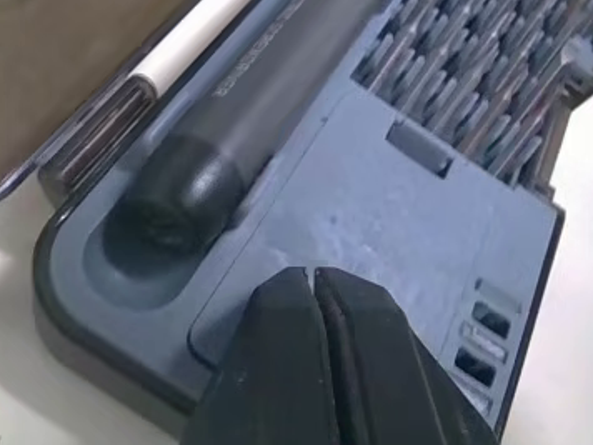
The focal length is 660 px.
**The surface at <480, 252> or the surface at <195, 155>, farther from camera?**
the surface at <480, 252>

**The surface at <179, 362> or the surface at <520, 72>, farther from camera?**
the surface at <520, 72>

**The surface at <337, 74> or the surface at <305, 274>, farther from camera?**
the surface at <337, 74>

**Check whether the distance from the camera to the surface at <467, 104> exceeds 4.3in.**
yep

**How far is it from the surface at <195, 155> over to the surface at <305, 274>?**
1.0in

